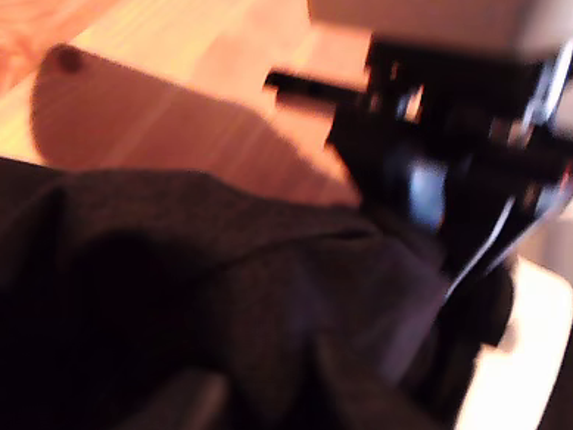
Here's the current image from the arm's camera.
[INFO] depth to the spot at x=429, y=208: 24.2 cm.
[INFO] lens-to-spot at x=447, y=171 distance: 22.7 cm.
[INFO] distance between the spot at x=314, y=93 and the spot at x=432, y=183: 6.6 cm.
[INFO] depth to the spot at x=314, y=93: 27.1 cm.
